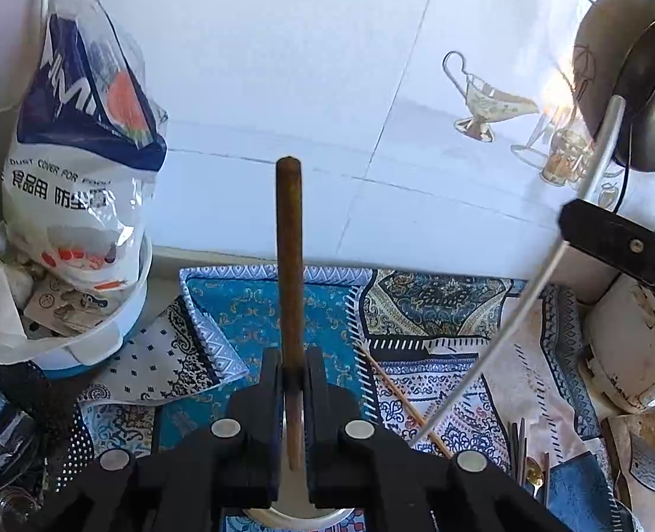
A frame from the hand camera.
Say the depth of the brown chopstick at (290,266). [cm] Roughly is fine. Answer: 9 cm
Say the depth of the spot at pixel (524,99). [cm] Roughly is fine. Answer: 31 cm
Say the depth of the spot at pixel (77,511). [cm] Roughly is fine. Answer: 5 cm
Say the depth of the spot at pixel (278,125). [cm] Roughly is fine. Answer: 31 cm
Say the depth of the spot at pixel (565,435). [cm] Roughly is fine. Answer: 40 cm
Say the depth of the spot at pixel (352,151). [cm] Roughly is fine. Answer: 34 cm
